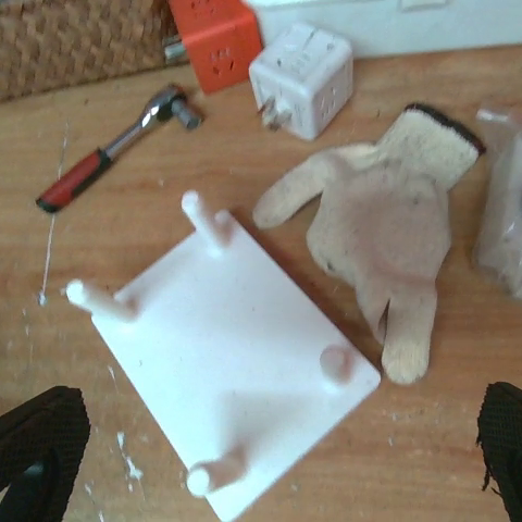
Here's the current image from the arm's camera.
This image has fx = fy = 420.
Relative to where the jaws point in the wrist view, the orange block is 79 mm up.
With the gripper as reference, the orange block sits to the left.
The end effector reaches the white plug adapter with its fingertips after moving 10 mm to the right, 60 mm up and 253 mm forward.
For alignment with the red-handled ratchet, the direction of travel is left.
The straight-line distance between the gripper tips and the work glove is 195 mm.
